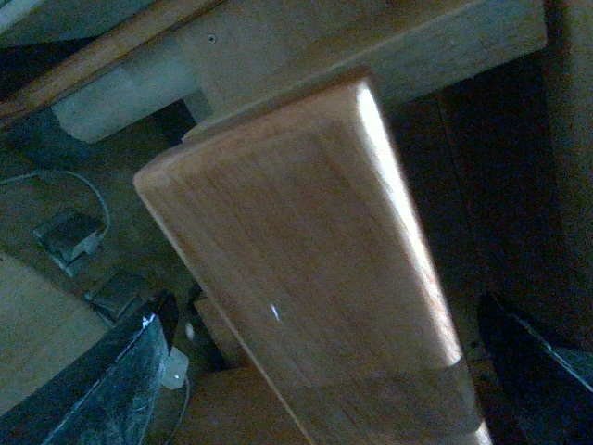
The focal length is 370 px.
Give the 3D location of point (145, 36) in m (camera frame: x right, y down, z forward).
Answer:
(-0.218, -0.278, 0.534)

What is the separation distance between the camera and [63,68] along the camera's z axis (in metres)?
0.56

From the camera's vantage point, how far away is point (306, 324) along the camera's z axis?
8.0 centimetres

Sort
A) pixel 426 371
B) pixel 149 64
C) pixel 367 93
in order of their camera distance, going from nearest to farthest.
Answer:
pixel 367 93, pixel 426 371, pixel 149 64

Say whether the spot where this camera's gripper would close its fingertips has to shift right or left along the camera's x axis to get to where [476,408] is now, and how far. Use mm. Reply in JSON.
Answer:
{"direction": "right", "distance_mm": 33}

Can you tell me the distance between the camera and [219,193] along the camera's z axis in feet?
0.22

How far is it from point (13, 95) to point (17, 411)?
69.9 centimetres

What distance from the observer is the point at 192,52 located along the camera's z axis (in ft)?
1.84

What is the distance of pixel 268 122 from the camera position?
0.06 meters

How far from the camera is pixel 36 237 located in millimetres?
690

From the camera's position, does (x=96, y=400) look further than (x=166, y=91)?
No

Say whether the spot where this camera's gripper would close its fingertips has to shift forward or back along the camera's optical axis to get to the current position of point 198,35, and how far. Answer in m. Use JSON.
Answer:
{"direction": "forward", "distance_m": 0.446}

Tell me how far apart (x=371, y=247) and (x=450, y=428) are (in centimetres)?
5.4

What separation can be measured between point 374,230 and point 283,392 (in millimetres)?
52

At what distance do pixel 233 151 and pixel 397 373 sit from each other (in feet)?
0.20

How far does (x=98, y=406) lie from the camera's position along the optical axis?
0.222 ft

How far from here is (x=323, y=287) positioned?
2.92 inches

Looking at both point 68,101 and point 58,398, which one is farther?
point 68,101

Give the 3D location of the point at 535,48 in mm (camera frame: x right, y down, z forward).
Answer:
(43, -32, 66)

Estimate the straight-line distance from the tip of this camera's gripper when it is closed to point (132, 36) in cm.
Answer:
57.7

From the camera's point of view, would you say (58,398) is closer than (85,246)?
Yes

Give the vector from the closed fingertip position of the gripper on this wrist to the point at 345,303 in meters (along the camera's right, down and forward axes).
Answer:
(0.001, -0.006, -0.026)

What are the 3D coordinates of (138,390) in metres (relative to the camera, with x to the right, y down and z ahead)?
(-0.035, 0.036, 0.081)

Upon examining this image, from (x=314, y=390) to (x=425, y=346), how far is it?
3.0 cm

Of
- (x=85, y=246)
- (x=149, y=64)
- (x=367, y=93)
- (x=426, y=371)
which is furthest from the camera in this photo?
(x=85, y=246)

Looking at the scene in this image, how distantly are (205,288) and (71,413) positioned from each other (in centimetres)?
3.2

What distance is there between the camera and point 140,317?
0.09 meters
